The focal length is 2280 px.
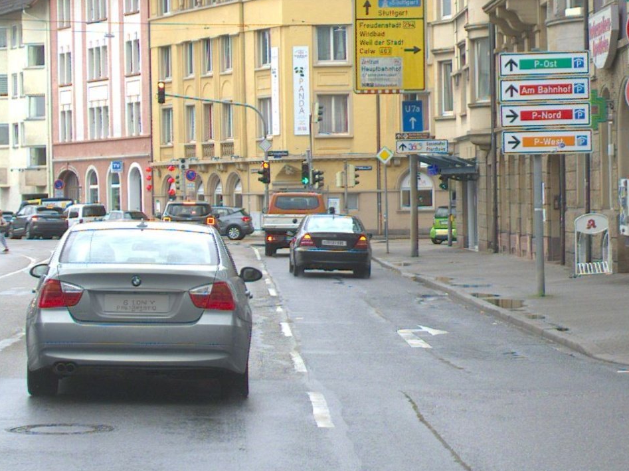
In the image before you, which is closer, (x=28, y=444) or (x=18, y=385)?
(x=28, y=444)

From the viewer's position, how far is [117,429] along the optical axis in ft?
50.2

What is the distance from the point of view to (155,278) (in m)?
16.7

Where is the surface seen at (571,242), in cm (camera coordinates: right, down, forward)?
(612, 17, 5413)

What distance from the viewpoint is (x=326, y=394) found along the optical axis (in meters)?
18.1

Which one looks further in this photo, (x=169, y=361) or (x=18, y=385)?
(x=18, y=385)

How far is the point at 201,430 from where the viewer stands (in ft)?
54.8

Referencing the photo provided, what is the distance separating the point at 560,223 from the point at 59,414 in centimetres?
4169

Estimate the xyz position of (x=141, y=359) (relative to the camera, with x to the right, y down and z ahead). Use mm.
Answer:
(-1266, 903, 16647)

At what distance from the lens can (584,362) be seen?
23027 millimetres

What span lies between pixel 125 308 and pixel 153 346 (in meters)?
0.35

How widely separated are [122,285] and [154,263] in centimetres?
29

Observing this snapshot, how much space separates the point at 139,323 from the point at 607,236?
30911 millimetres

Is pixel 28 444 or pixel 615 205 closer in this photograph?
pixel 28 444

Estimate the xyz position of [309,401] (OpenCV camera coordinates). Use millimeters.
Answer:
(-38, 1249, 17246)

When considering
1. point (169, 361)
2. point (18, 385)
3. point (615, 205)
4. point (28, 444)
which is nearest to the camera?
point (28, 444)

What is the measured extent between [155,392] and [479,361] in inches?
255

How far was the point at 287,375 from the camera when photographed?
20.4 metres

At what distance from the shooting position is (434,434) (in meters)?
15.1

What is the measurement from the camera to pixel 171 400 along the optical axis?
668 inches

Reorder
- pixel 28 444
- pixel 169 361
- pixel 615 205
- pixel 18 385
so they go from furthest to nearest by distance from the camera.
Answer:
pixel 615 205
pixel 18 385
pixel 169 361
pixel 28 444

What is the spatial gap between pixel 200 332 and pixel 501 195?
52.8 meters

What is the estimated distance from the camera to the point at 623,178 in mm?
45898
